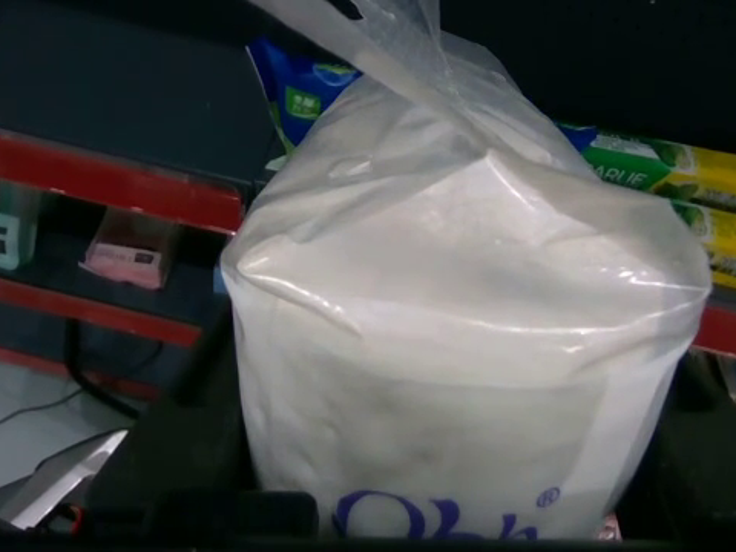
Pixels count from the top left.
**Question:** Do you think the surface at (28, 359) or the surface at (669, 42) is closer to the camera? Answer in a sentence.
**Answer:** In the comparison between the surface at (28, 359) and the surface at (669, 42), the closer to the camera is the surface at (669, 42).

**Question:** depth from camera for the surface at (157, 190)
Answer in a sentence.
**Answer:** The surface at (157, 190) appears at a camera distance of 16.1 inches.

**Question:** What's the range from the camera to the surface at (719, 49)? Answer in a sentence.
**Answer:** Seen from the camera, the surface at (719, 49) lies at a depth of 19.4 inches.

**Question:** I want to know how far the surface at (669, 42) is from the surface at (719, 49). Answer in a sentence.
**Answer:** The real-world distance between the surface at (669, 42) and the surface at (719, 49) is approximately 2.0 inches.

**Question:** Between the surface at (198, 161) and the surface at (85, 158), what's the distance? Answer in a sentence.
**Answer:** The vector from the surface at (198, 161) to the surface at (85, 158) has a length of 3.5 inches.

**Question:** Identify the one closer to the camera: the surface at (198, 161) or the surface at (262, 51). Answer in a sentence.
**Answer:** Out of the surface at (198, 161) and the surface at (262, 51), closest to the camera is the surface at (262, 51).

